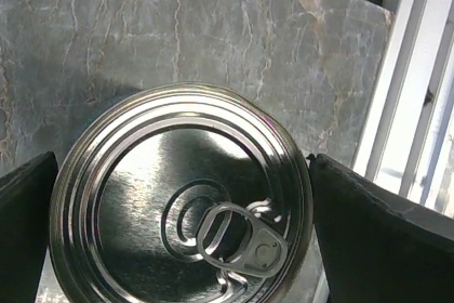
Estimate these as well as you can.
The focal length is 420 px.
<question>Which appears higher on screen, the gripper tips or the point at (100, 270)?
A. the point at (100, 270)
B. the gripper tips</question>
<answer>B</answer>
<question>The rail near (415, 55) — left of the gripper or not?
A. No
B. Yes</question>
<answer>A</answer>
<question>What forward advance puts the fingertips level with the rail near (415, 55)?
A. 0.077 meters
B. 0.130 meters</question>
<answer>B</answer>
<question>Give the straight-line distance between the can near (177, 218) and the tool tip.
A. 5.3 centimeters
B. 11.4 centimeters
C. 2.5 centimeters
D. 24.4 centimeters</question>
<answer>C</answer>
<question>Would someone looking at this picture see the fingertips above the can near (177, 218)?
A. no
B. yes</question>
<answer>B</answer>
